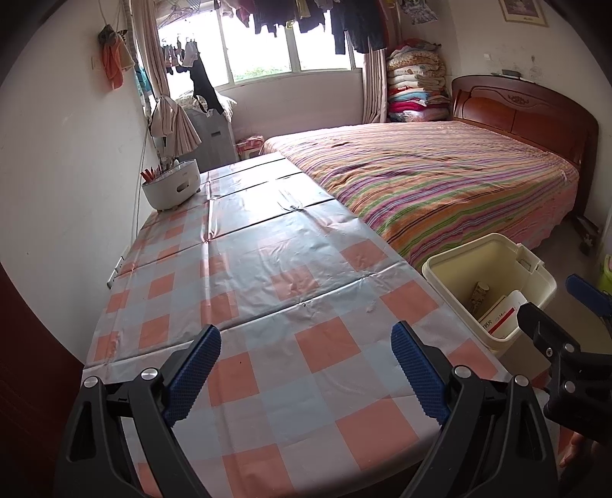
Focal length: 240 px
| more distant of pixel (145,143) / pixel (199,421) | Pixel (145,143) |
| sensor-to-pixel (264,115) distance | 2301 millimetres |
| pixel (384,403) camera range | 179 millimetres |
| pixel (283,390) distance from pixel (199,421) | 97 millimetres |
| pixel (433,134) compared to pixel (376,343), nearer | Pixel (376,343) |
